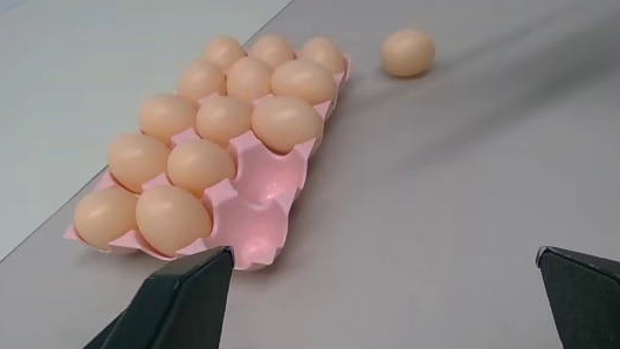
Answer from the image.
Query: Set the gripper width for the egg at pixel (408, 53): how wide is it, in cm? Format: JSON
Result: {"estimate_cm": 4.5}
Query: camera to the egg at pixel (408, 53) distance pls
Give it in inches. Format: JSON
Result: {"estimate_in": 14.9}
